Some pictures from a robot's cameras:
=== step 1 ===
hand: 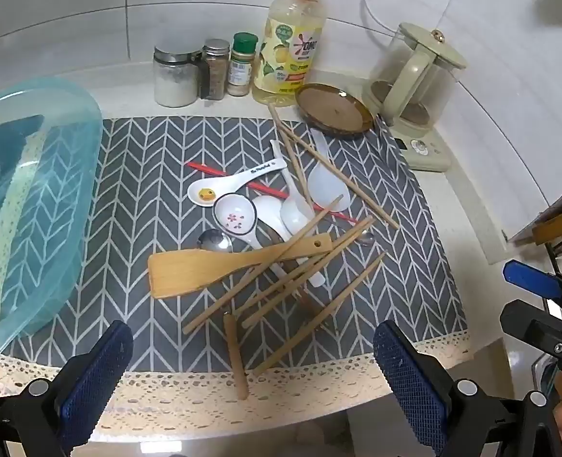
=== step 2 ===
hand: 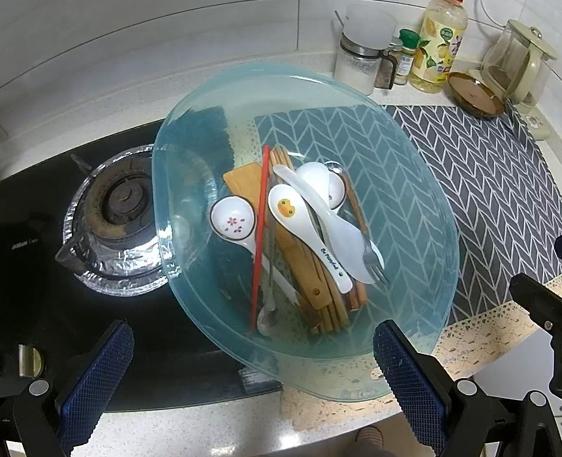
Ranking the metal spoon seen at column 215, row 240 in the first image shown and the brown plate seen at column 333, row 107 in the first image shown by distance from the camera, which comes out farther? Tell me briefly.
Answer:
the brown plate
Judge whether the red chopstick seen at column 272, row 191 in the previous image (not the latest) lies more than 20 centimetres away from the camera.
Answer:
yes
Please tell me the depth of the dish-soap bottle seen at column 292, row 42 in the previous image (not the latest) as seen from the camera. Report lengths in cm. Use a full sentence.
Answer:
The dish-soap bottle seen at column 292, row 42 in the previous image (not the latest) sits about 38.3 centimetres away.
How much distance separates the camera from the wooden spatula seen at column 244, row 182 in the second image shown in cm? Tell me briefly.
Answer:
35.8 centimetres.
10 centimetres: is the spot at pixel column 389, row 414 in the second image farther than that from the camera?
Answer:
yes
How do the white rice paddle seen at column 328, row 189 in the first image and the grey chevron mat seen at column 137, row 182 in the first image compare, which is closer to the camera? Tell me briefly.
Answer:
Looks like the grey chevron mat.
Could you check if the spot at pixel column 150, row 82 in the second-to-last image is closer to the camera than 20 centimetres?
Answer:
no
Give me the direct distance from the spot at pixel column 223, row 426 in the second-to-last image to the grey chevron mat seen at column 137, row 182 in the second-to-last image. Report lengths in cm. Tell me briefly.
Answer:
My estimate is 29.8 centimetres.
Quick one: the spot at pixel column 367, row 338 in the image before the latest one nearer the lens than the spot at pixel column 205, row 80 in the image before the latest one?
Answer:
yes
